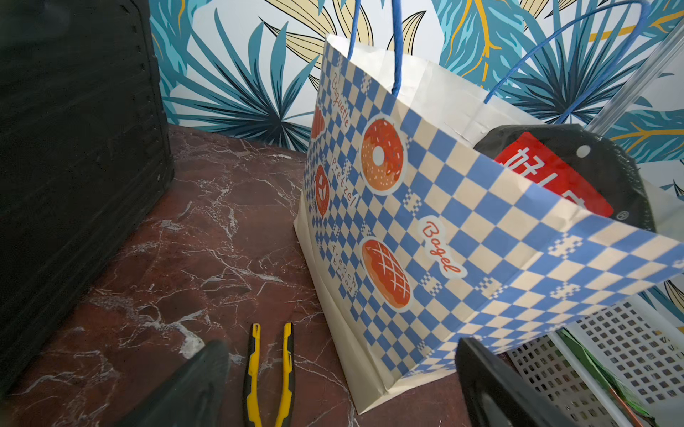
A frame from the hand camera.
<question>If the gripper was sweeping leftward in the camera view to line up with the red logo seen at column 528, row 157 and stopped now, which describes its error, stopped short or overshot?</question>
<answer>overshot</answer>
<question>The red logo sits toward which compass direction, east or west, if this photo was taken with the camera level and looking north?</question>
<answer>east</answer>
